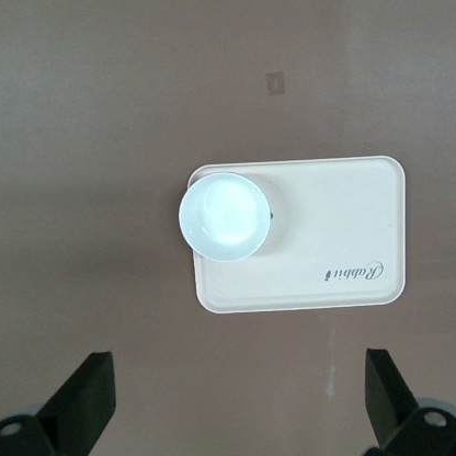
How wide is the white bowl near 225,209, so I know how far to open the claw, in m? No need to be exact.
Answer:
approximately 0.12 m
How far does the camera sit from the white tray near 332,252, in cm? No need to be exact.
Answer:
approximately 62 cm
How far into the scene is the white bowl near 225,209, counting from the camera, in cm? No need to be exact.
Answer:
approximately 59 cm
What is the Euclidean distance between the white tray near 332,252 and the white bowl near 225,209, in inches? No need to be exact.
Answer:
approximately 7 in
